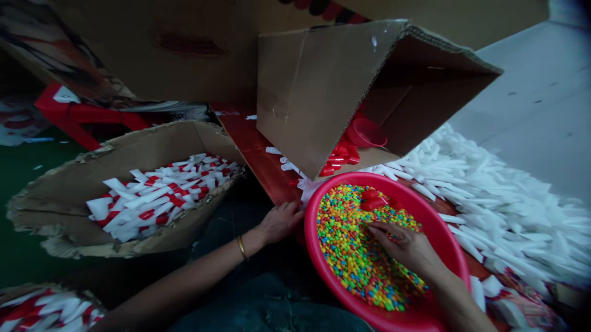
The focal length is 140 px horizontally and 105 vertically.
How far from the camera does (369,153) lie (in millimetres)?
450

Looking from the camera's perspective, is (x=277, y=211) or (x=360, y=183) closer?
(x=277, y=211)

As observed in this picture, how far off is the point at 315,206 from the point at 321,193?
1.41 inches

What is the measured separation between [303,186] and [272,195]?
0.086m

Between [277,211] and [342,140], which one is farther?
[342,140]

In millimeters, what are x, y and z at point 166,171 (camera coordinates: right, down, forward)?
(-529, 32, 626)

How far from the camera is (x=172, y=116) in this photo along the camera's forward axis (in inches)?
45.02

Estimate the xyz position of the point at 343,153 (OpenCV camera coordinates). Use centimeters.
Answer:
(14.2, -4.1, 37.4)

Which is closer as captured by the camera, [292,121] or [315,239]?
[315,239]

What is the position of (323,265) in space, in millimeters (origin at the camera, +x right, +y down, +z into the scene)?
(52, 197, 216)

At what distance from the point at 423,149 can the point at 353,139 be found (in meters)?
0.430

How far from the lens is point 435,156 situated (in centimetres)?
62.7

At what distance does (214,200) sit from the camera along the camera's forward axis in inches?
18.38

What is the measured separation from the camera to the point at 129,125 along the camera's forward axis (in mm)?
750

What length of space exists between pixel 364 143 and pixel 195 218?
2.024 ft

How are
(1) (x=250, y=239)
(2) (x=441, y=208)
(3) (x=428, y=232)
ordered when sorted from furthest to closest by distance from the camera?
(2) (x=441, y=208) → (3) (x=428, y=232) → (1) (x=250, y=239)

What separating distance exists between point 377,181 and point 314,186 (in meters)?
0.168

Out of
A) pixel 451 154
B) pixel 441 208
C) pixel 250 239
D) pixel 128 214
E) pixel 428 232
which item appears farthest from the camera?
pixel 451 154

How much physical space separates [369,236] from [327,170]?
0.684ft

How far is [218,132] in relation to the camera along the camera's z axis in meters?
0.662

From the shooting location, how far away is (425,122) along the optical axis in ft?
1.308

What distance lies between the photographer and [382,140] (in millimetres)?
506

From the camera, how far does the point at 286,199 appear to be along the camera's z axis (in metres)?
0.382
